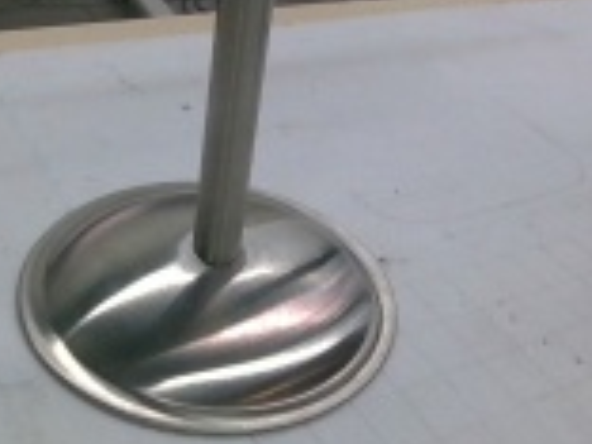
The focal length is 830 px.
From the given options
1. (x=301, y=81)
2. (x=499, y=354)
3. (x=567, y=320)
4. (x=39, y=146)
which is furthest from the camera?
(x=301, y=81)

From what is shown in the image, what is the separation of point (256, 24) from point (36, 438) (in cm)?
15.2

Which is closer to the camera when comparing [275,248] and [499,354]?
[499,354]

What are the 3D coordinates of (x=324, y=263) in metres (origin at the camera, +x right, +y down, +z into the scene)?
(0.011, 0.017, 0.351)

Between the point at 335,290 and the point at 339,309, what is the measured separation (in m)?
0.01

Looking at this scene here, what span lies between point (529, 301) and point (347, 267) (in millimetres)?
80

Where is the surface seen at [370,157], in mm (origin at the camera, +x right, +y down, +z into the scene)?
(39, -35, 440)

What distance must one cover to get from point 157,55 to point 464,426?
0.31 metres

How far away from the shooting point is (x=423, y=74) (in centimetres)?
53.8

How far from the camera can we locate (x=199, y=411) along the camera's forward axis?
0.918ft

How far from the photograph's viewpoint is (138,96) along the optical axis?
1.513ft

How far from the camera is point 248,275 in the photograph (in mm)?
336

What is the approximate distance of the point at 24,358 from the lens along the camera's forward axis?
0.29 m

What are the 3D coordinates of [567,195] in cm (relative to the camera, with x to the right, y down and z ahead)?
(14.1, -1.4, 43.6)

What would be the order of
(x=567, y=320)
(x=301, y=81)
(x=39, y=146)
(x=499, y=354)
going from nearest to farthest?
1. (x=499, y=354)
2. (x=567, y=320)
3. (x=39, y=146)
4. (x=301, y=81)

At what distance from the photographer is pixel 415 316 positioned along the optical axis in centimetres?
34.1

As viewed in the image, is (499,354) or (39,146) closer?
(499,354)

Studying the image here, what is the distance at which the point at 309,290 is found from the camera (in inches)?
13.21

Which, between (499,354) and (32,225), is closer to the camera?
(499,354)

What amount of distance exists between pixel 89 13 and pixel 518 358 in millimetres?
1969

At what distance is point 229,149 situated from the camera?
0.953 ft

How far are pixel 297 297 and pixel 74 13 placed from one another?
1.94 metres

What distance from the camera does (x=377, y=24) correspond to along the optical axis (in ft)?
1.97
